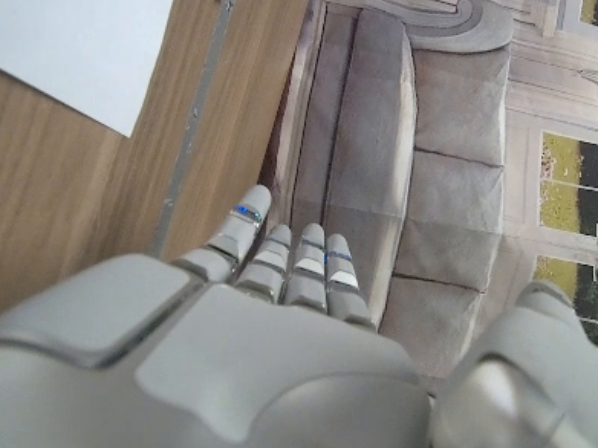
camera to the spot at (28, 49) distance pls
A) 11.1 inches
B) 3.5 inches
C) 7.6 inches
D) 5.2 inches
D
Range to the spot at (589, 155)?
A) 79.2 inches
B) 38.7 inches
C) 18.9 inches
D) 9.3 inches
C
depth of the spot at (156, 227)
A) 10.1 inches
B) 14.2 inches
A
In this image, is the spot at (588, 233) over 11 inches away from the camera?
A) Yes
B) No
A
